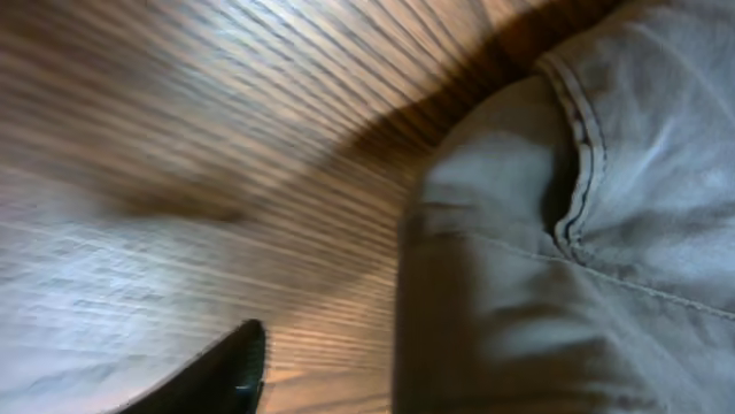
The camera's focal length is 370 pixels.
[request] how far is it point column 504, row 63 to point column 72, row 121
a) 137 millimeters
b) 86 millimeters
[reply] a
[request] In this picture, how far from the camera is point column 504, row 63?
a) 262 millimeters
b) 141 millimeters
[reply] b
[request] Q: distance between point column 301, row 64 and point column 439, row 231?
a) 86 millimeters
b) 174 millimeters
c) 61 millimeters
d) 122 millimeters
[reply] c
